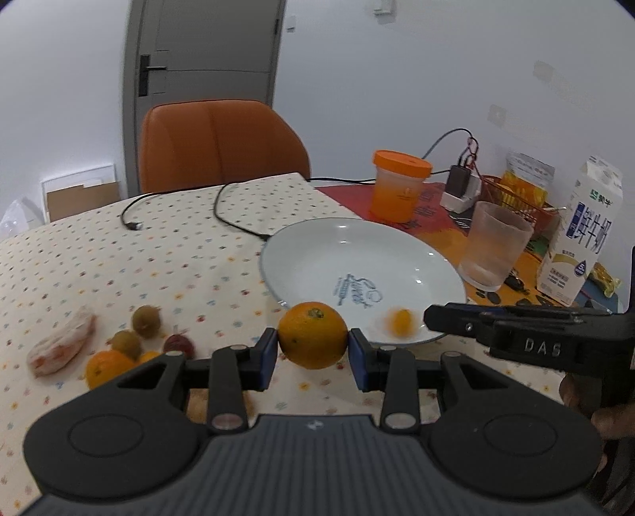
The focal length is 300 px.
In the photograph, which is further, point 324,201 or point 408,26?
point 408,26

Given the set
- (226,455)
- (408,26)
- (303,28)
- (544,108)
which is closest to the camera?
(226,455)

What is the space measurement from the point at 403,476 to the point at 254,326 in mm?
219

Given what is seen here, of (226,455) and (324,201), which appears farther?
(324,201)

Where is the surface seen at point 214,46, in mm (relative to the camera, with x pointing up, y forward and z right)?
(1191, 1220, -546)

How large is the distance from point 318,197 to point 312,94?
1065mm

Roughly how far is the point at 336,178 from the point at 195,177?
826 millimetres

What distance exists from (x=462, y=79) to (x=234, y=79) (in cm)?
126.0

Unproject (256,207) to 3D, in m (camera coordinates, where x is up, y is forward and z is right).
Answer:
(0.088, 0.446, -0.089)

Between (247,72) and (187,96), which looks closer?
(187,96)

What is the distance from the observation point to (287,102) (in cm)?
147.7

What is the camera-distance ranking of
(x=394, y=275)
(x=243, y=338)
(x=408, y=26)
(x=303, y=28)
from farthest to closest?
(x=303, y=28), (x=408, y=26), (x=394, y=275), (x=243, y=338)

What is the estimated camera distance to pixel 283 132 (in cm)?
73.0

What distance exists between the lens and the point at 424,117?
845 mm

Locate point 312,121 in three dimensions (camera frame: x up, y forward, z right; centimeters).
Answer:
(71.1, 134.6, -0.7)

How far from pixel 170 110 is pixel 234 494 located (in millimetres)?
680

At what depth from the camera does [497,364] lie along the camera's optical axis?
9.31 inches

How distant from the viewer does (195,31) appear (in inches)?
43.69

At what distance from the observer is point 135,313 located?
211 mm

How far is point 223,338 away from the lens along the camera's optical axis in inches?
9.07

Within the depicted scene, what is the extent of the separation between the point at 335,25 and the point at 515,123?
0.943 m

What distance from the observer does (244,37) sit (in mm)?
1273

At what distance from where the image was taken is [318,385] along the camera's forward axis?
0.683 ft
